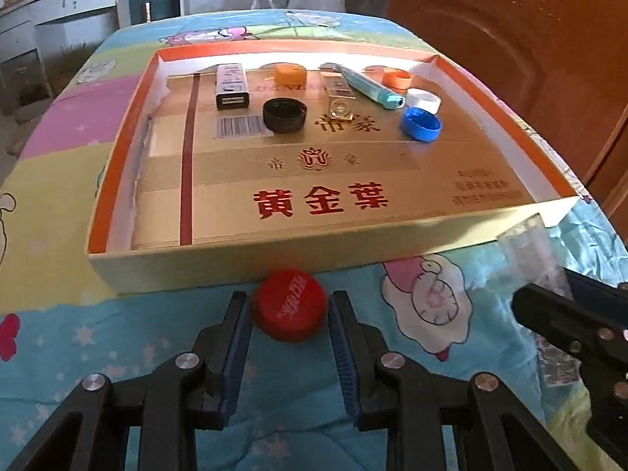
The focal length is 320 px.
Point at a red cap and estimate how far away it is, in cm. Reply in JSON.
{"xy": [288, 304], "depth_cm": 12.3}
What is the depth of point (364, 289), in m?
0.141
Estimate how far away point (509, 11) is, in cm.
44.5
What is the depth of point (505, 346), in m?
0.123
